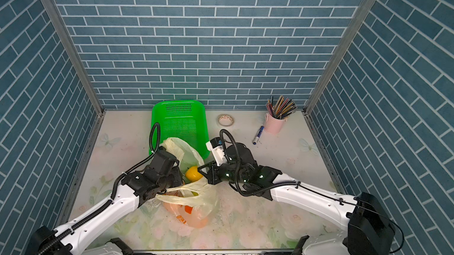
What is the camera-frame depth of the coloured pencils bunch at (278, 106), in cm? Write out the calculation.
Opposite edges: (270, 115), (287, 97)
Real size ≈ 12.0 cm
Apparent size = √((287 - 270)² + (115 - 97)²) = 25 px
Focal length ≈ 220 px
Distance from the camera = focal length × real size / apparent size = 220 × 12.0 / 25 = 105.6 cm
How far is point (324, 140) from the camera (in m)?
1.13
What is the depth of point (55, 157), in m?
0.88
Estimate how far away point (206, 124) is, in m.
1.05
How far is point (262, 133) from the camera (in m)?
1.14
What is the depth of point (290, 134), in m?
1.14
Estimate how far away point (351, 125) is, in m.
0.93
